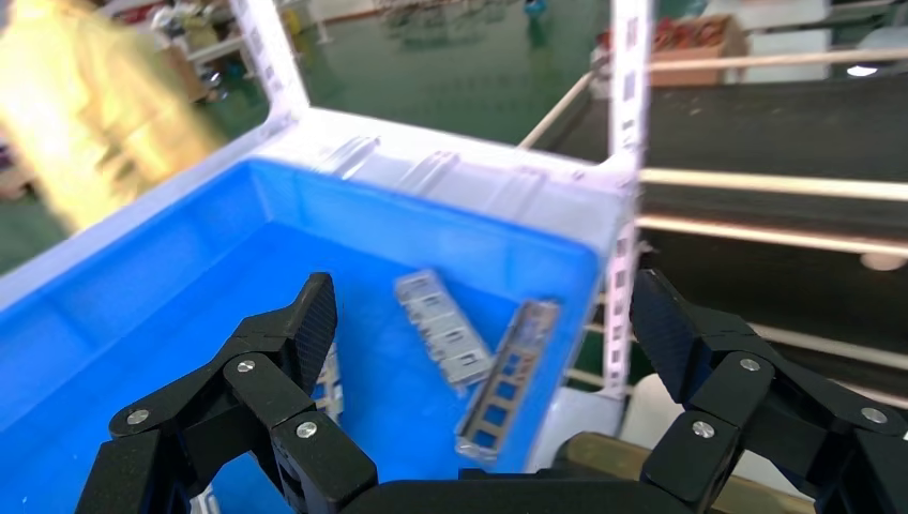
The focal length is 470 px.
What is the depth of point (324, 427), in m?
0.086
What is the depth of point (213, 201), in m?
0.435
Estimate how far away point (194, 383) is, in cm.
10.2
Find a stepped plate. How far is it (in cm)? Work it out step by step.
Pixel: (441, 326)
Endpoints: (423, 340), (462, 313)
Size in pixels = sqrt((462 - 423)**2 + (340 - 313)**2) = 47 px
Actual size ~ 3.8 cm
Depth = focal length * actual size / size in pixels = 470 * 3.8 / 47 = 38.0 cm
